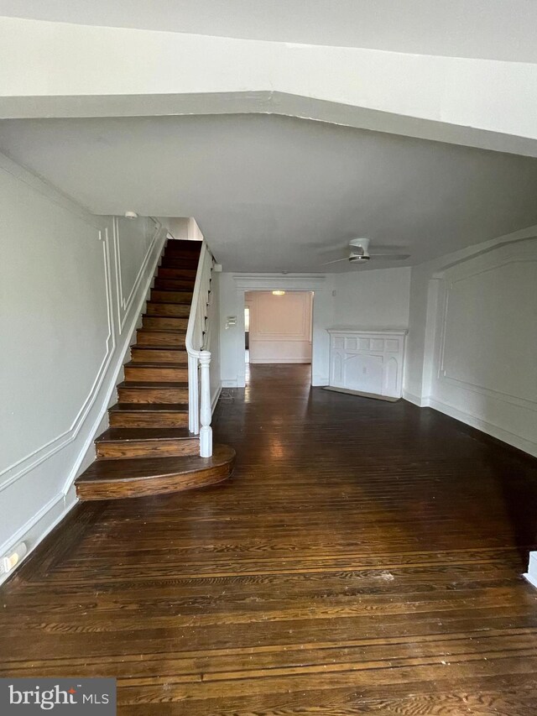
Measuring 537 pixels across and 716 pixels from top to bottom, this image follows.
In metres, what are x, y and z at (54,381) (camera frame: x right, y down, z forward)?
(-1.45, 0.16, 2.04)

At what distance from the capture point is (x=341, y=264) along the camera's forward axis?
503 centimetres

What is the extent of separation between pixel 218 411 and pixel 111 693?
353cm

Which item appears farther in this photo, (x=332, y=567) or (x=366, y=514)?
(x=366, y=514)

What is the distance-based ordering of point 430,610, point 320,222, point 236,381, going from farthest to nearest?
point 236,381
point 320,222
point 430,610

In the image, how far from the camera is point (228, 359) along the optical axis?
611 centimetres

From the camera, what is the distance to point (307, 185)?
199 centimetres

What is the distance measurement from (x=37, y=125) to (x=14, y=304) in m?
0.90

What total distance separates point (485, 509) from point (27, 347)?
3.32 meters

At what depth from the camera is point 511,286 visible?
11.4 ft

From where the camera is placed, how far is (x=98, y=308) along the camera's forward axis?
2680mm

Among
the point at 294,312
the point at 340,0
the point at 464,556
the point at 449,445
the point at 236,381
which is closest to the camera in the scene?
the point at 340,0

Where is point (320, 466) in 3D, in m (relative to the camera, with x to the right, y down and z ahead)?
(0.50, 1.05, 2.93)

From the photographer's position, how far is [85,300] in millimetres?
2428

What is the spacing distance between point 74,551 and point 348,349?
5.20m

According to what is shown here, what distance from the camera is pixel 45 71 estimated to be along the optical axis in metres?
0.99

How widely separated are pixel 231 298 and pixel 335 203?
12.7ft

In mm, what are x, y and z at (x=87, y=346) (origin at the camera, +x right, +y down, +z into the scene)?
(-1492, -97, 2490)

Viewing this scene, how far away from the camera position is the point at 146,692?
44.0 inches

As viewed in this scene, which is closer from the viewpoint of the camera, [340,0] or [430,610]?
[340,0]

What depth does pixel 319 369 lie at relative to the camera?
6402 mm

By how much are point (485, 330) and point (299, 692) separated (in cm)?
411

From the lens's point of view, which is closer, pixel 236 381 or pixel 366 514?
pixel 366 514
